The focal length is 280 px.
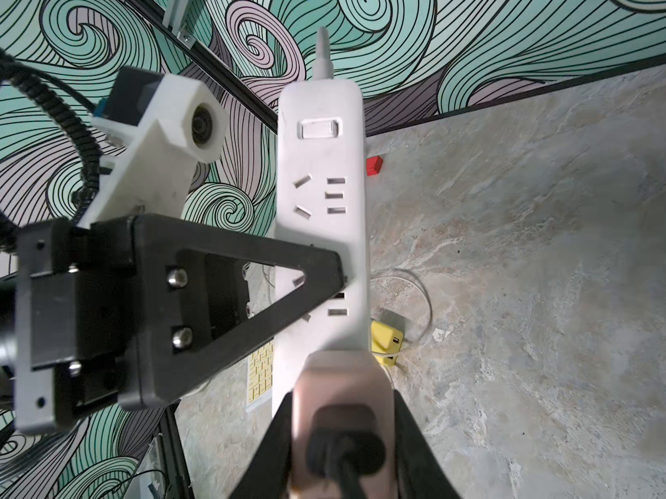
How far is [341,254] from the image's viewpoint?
0.128 meters

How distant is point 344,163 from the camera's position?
0.135 meters

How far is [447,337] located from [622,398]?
0.435ft

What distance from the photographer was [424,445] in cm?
6.9

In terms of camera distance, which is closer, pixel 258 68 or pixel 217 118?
pixel 217 118

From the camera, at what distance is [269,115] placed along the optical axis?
0.758 metres

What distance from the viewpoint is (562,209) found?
271mm

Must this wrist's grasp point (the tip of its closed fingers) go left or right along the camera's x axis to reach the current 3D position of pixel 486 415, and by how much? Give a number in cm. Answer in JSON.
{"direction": "right", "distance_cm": 13.4}

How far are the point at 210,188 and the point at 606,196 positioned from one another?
73.1 cm

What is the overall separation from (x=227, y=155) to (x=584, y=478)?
788mm

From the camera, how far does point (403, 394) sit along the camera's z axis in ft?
1.001

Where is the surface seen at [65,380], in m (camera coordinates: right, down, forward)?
(-0.085, 0.039, 0.091)

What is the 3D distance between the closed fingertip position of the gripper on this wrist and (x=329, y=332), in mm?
31

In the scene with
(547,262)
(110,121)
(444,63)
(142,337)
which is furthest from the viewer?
(444,63)

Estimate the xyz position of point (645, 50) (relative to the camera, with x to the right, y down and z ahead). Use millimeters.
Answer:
(335, -200, 292)

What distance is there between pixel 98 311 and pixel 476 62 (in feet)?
1.602

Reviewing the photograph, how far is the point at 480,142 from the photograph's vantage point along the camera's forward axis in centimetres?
37.3

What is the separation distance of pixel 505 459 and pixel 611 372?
102mm

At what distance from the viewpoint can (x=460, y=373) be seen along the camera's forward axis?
10.84 inches

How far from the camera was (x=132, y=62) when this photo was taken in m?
0.596

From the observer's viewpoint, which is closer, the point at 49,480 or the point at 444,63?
the point at 444,63

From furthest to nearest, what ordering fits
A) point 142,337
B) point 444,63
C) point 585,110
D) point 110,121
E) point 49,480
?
point 49,480 → point 444,63 → point 585,110 → point 110,121 → point 142,337

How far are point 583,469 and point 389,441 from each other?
0.228 metres

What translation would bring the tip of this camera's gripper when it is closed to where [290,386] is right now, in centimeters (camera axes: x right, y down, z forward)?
(-2.0, 0.3, 2.2)

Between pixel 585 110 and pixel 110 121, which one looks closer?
pixel 110 121

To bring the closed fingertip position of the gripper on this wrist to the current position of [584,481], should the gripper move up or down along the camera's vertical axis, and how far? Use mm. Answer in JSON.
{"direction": "down", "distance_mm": 102}

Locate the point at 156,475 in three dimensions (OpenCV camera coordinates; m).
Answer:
(-0.373, 0.444, 0.601)
